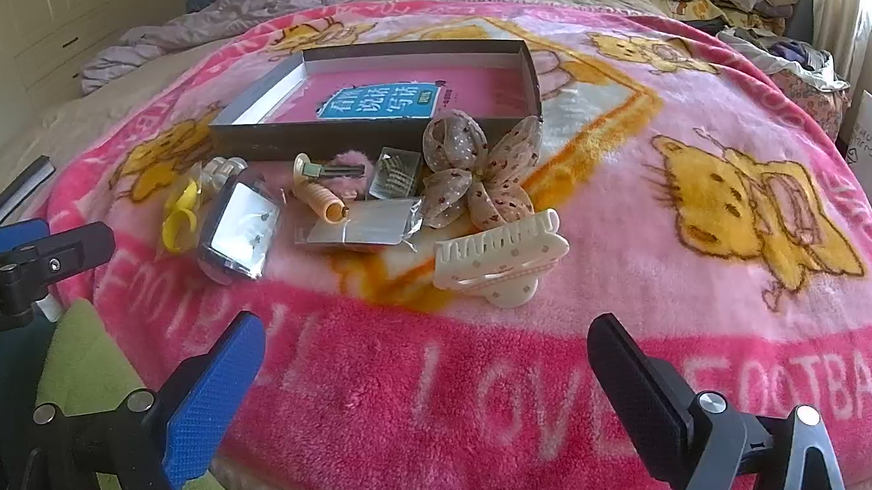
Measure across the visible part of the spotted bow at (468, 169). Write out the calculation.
Real size ≈ 7.0 cm
Endpoints: (430, 168), (528, 172)
Size in pixels = √((528 - 430)² + (172 - 168)²) = 98 px
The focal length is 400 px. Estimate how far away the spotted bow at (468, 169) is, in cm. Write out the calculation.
Distance from the camera = focal length × real size / size in pixels = 400 × 7.0 / 98 = 28.6 cm
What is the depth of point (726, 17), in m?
1.181
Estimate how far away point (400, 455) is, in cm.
17.0
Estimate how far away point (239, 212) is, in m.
0.263
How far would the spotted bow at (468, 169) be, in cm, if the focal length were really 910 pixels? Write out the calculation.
Distance from the camera = focal length × real size / size in pixels = 910 × 7.0 / 98 = 65.0 cm
